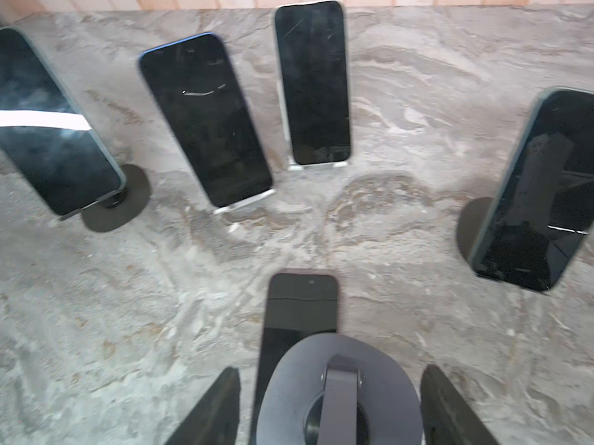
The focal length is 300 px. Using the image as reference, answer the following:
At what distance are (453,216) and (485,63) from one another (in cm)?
23.2

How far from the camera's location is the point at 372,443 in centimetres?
15.1

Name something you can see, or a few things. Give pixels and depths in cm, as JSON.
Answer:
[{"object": "marble tabletop", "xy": [525, 367], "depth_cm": 24.3}, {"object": "dark grey phone stand", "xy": [288, 395], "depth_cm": 16.5}, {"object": "purple phone", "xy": [299, 307], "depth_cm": 28.7}]

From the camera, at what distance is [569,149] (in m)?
0.187

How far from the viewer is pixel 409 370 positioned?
258 mm

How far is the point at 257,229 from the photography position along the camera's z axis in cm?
33.7

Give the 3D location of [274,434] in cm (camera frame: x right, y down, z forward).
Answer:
(-1.1, 10.3, 16.4)

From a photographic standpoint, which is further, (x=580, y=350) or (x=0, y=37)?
(x=0, y=37)

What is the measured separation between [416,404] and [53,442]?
0.313m

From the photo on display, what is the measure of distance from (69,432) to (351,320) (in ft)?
0.850

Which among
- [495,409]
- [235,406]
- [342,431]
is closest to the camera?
[235,406]

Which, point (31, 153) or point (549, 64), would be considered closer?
point (31, 153)

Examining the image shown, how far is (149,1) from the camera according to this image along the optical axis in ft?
1.727

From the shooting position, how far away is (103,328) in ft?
1.057

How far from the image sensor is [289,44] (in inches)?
11.25

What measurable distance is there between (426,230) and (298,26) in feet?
0.743

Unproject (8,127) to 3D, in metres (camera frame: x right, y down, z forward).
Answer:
(-0.251, -0.079, 0.291)

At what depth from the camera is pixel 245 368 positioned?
28.4 centimetres
